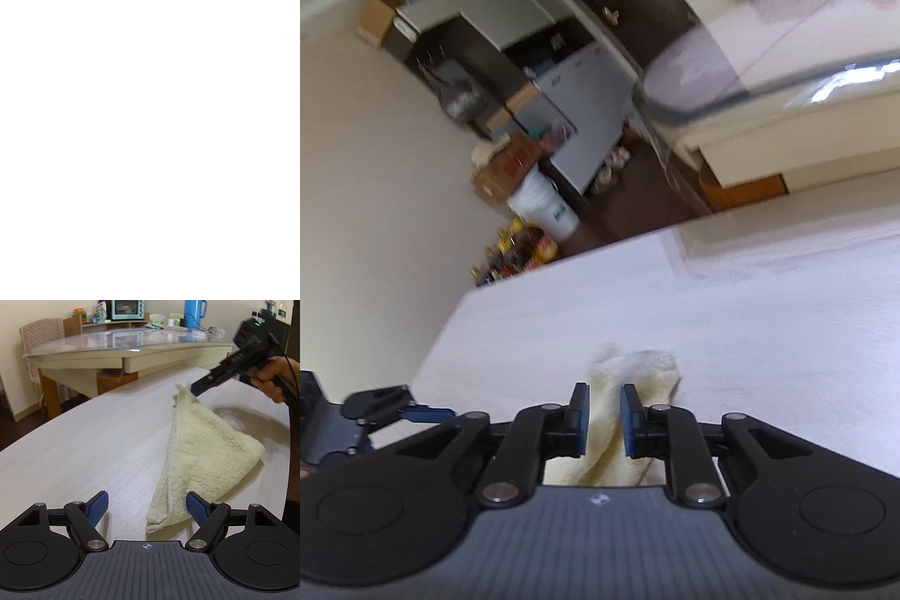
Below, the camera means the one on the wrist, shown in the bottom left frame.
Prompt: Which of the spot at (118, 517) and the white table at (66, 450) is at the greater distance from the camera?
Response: The white table at (66, 450)

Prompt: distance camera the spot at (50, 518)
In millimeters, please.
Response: Approx. 80 millimeters

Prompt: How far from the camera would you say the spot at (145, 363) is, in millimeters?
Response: Approx. 406 millimeters

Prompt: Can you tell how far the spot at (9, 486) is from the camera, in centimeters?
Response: Approx. 17.2 centimeters

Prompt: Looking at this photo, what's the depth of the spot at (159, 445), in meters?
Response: Approx. 0.242 meters

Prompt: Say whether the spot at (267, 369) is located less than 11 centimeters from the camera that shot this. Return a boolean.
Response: False

